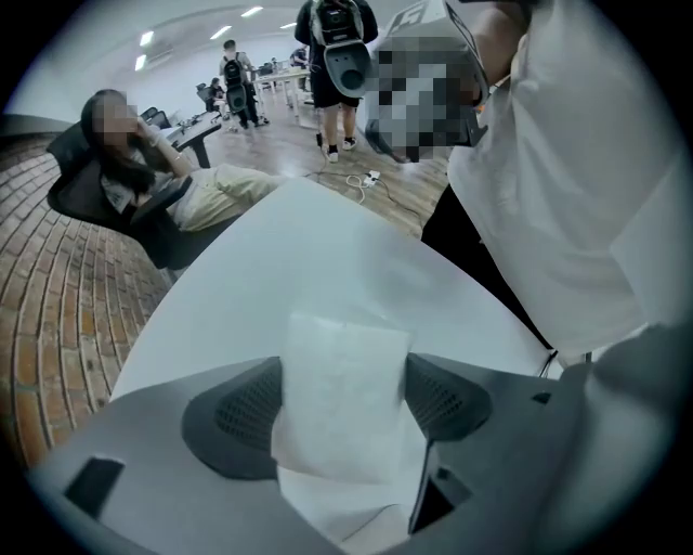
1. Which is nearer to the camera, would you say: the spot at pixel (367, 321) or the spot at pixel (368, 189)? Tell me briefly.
Pretty sure it's the spot at pixel (367, 321).
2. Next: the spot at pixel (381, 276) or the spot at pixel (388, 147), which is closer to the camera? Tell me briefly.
Closer: the spot at pixel (388, 147)
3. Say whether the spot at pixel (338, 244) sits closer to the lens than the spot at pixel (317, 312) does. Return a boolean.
false
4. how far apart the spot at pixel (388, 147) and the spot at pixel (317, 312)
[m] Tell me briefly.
They're about 0.147 metres apart.
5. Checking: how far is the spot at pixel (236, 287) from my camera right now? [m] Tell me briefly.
Maybe 0.160 metres.
